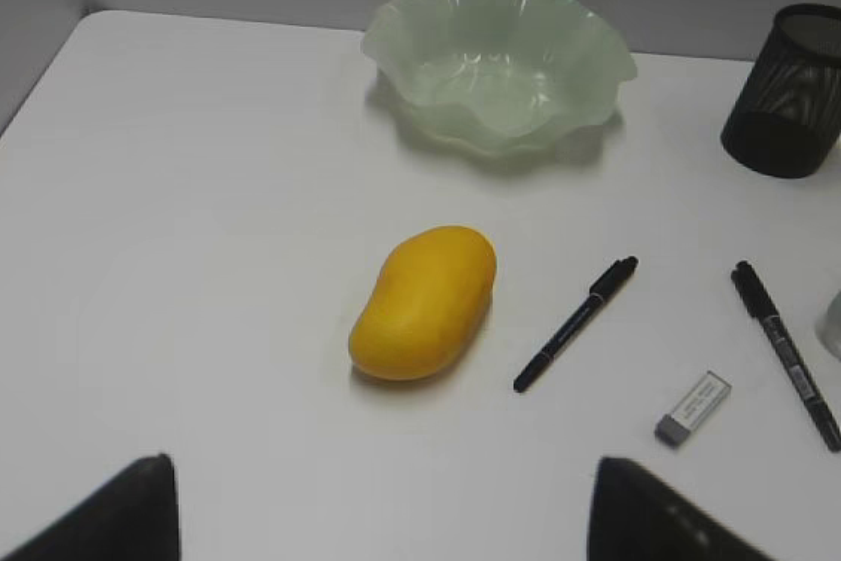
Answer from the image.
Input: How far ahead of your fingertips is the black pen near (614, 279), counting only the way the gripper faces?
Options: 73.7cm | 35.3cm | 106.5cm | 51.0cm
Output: 35.3cm
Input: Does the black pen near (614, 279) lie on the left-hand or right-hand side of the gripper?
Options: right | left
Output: right
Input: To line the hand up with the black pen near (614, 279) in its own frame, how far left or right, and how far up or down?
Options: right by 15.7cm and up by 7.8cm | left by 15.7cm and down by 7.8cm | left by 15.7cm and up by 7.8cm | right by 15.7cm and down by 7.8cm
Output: right by 15.7cm and down by 7.8cm
